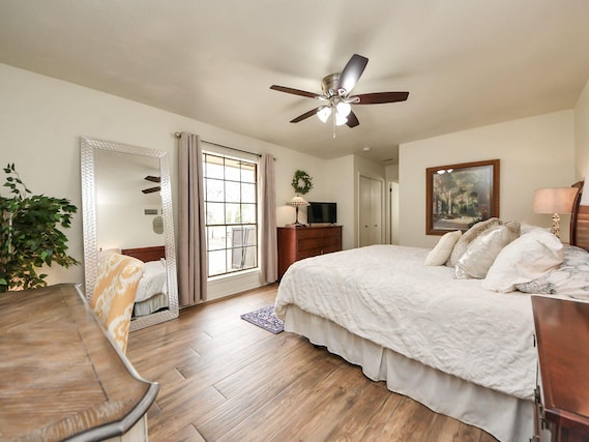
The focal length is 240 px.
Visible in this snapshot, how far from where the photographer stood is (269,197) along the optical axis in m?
4.15

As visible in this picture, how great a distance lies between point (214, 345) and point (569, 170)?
458 centimetres

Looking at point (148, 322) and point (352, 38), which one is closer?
point (352, 38)

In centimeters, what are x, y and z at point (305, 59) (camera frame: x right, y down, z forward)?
(10, -133, 199)

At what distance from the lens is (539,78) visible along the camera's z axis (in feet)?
7.17

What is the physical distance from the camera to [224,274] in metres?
3.83

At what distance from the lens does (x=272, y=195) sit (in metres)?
4.20

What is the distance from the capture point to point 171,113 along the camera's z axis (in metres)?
3.19

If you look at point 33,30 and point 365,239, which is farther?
point 365,239

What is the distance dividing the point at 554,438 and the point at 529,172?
3942 millimetres

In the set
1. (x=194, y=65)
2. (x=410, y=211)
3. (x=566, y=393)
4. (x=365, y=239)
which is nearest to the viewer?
(x=566, y=393)

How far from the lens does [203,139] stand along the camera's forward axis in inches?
137

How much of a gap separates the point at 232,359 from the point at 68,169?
2471 mm

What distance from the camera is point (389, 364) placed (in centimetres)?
166

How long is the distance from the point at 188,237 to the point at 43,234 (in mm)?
1293

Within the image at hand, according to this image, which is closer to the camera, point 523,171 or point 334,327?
point 334,327

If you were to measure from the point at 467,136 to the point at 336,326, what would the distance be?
11.6ft

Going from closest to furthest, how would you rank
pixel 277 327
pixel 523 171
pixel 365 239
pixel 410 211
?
pixel 277 327, pixel 523 171, pixel 410 211, pixel 365 239

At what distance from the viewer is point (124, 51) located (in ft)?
6.64

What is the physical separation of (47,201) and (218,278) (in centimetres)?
207

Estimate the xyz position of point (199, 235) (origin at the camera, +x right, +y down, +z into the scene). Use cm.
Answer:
(-125, 20, 331)

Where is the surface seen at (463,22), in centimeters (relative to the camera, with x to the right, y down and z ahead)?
(115, -135, 158)

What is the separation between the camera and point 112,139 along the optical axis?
9.21 ft
